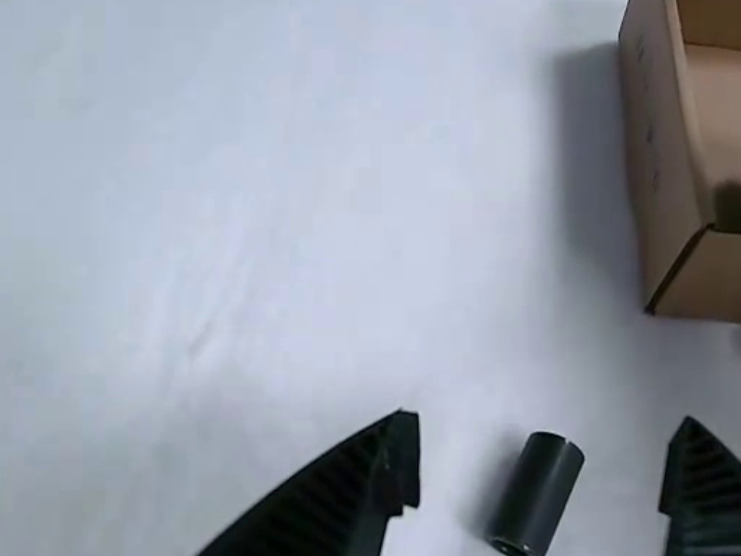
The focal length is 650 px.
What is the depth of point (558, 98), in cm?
27.1
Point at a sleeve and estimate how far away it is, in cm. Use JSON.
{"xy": [537, 496], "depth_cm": 17.9}
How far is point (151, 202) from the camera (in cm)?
22.5
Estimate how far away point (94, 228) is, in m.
0.218
